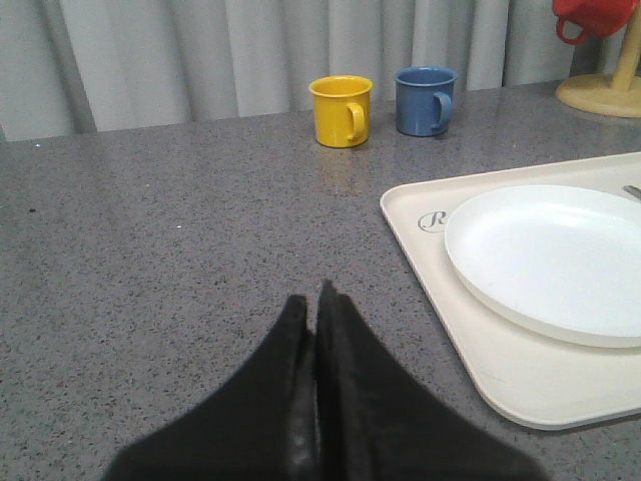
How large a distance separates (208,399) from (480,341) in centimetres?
28.1

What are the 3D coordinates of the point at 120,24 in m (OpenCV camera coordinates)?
(-0.250, -0.242, 0.618)

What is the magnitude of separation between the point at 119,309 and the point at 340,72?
18.23 inches

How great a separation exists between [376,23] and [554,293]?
46.3 cm

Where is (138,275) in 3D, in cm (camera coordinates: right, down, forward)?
(-14.9, 4.6, 40.2)

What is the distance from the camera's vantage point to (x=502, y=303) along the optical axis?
32.2 cm

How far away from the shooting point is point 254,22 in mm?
641

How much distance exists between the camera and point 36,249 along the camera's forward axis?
0.44m

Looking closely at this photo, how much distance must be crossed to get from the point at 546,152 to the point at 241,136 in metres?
0.37

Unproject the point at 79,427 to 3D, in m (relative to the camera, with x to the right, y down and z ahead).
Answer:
(-0.138, 0.120, 0.283)

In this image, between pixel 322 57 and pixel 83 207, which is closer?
pixel 83 207

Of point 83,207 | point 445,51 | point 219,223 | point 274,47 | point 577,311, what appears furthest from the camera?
point 445,51

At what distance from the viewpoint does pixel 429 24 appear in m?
0.68

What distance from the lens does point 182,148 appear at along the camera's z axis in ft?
2.02

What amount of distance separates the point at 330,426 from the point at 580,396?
0.25 meters

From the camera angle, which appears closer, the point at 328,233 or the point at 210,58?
the point at 328,233

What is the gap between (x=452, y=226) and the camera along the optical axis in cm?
40.3

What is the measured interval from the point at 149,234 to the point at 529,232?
334 millimetres

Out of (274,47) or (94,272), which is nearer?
(94,272)

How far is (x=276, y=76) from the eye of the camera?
68.2cm

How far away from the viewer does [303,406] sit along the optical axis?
0.08 metres

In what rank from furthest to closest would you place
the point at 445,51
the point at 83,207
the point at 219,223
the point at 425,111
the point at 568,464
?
the point at 445,51 > the point at 425,111 > the point at 83,207 > the point at 219,223 > the point at 568,464

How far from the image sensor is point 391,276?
0.38 m
